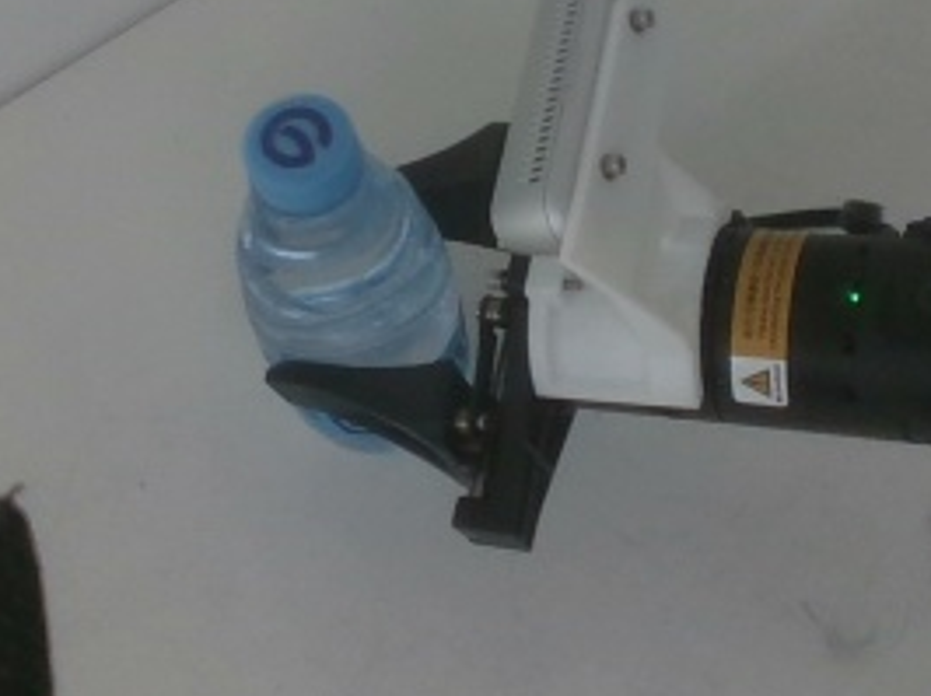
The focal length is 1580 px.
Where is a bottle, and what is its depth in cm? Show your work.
Position in the image: (344, 260)
Edge pixels: (239, 236), (439, 236)
Size in pixels = 439 - 239 = 200 px
Actual size ≈ 6.2 cm
Distance from the camera = focal length · actual size / size in pixels = 1580 · 6.2 / 200 = 49.0 cm
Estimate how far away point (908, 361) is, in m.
0.40
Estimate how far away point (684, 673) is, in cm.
51.8
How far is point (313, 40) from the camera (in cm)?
66.5
